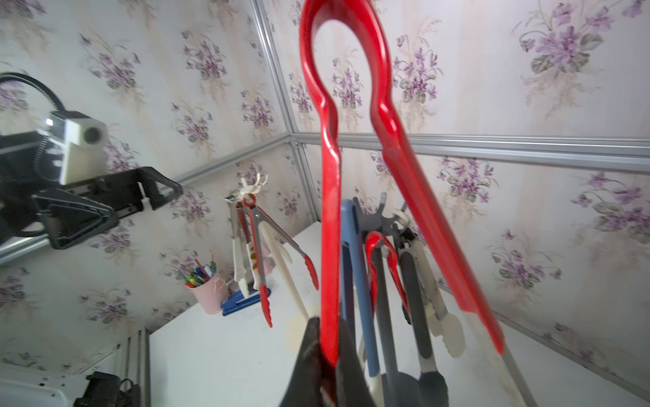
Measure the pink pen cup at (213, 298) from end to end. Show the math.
Real size ~ 10.8 cm
Edges: (205, 282), (219, 311)
Size in the image = sqrt((219 - 205)**2 + (311 - 282)**2) = 32 px
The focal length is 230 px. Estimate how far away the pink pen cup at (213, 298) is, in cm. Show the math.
Depth = focal length * real size / size in the image = 230 * 10.8 / 32 = 77.6 cm
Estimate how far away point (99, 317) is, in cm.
69.8
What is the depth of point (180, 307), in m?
0.83
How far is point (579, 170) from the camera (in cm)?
37.2
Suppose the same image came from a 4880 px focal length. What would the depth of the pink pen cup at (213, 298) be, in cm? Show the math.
Depth = focal length * real size / size in the image = 4880 * 10.8 / 32 = 1647.0 cm
